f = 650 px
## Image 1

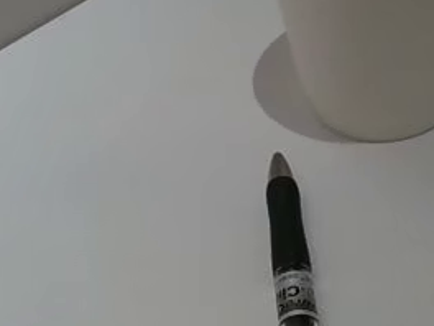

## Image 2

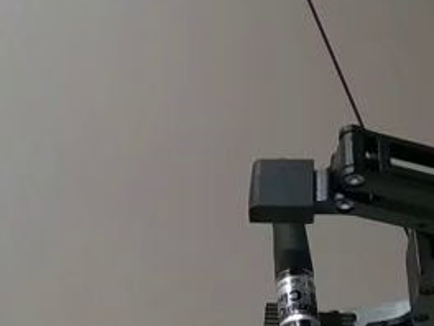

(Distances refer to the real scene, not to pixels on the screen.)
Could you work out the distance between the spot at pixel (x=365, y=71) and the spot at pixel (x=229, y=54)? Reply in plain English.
I'd say 0.139 m.
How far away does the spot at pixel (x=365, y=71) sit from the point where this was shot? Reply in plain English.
Depth: 0.529 m.
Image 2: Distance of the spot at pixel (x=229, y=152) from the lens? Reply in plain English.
Maybe 0.431 m.
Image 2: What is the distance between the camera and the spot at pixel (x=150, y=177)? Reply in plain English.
Roughly 0.393 m from the viewpoint.
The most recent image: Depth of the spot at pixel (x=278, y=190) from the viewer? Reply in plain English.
Its depth is about 0.179 m.
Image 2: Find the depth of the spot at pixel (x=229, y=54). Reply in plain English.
0.450 m, roughly.
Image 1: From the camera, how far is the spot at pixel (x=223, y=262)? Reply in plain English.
Close to 0.228 m.
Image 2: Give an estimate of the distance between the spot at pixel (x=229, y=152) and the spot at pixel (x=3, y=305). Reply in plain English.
Around 0.171 m, point to point.
